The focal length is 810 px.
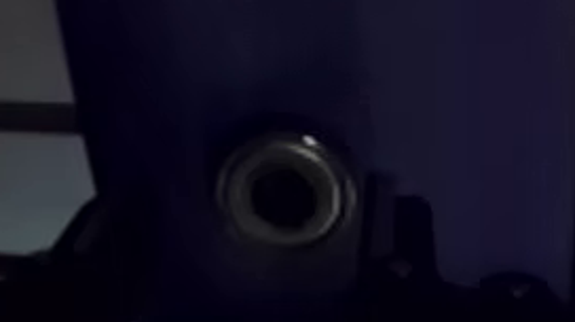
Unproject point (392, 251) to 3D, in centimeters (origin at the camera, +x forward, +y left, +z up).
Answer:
(14.2, -1.8, -1.6)

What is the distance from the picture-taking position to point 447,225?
0.21m

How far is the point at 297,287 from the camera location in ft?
0.71

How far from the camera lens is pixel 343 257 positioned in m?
0.21

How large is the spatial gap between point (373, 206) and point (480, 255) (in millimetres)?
63

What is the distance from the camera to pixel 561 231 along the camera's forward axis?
20.3 cm

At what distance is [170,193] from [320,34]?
5.8cm

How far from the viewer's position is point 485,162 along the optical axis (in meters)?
0.20

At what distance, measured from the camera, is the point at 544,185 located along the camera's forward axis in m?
0.20

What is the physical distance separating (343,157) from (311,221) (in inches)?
0.69

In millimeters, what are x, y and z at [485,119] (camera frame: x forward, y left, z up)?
(193, -48, 10)

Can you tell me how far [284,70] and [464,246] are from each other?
66 mm

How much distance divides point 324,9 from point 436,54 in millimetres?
28

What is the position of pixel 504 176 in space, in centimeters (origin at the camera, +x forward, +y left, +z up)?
(19.8, -5.4, -0.4)

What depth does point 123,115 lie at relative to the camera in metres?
0.20

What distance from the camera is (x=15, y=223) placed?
0.765ft

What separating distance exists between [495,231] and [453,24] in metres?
0.06

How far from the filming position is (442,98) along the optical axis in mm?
192
